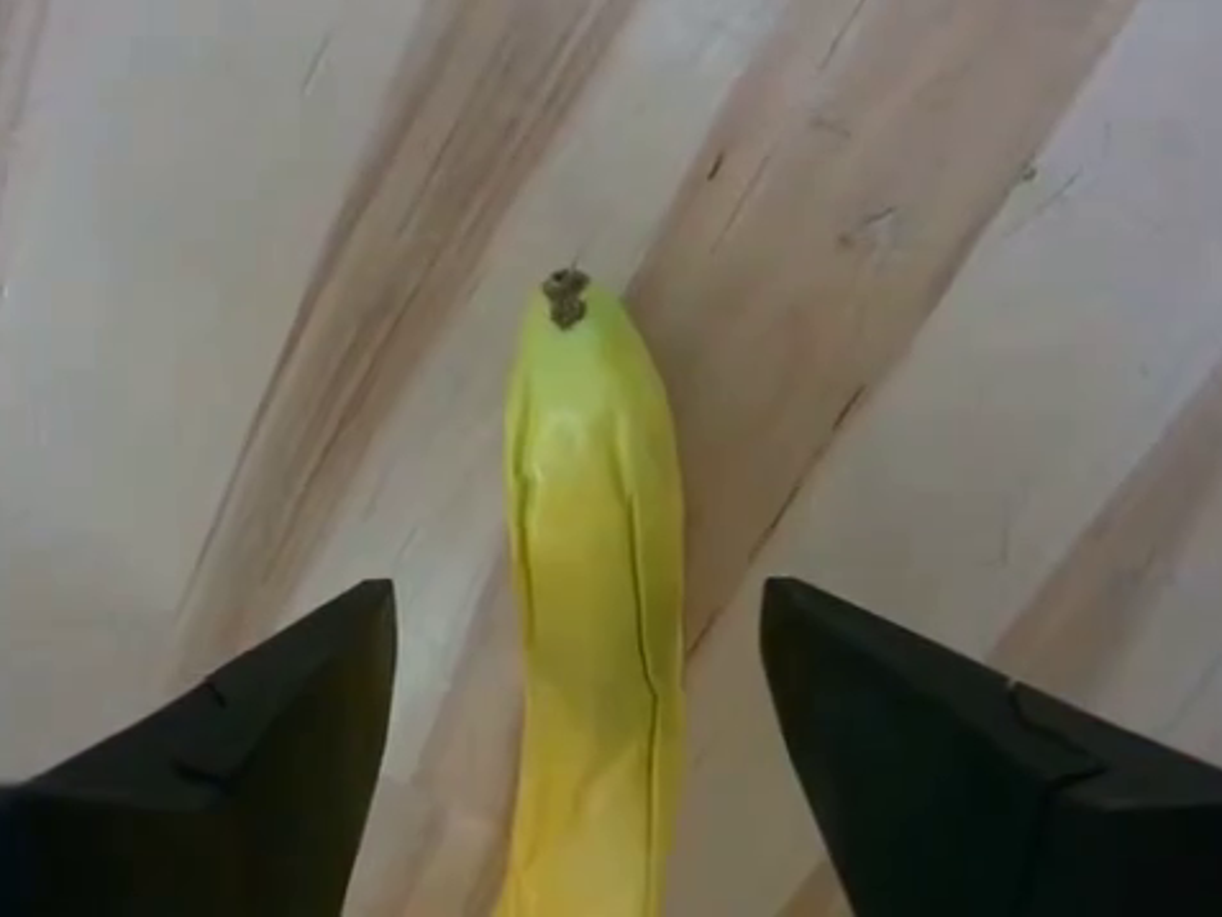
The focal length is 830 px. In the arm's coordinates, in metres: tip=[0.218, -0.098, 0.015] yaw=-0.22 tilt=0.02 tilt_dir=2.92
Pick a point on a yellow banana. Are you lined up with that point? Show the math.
Yellow banana: at (593, 610)
Going straight down, the gripper lands at: (586, 608)
Offset right in the image ≈ 0.001 m
Offset up in the image ≈ -0.001 m
Image right, in the arm's axes = (cos(yaw), sin(yaw)) = (cos(-0.22), sin(-0.22)) = (0.976, -0.218)
Image up, in the arm's axes = (-sin(yaw), cos(yaw)) = (0.218, 0.976)
Move = offset right × image right + offset up × image up = 0.001 × (0.976, -0.218) + (-0.001) × (0.218, 0.976) = (0.001, -0.001) m
Goal = tip + move = (0.218, -0.098) + (0.001, -0.001) = (0.219, -0.099) m
Distance to move = √(0.001² + (-0.001)²) = 0.001 m
Lined up (within 0.02 m)? 0.001 < 0.02, so yes
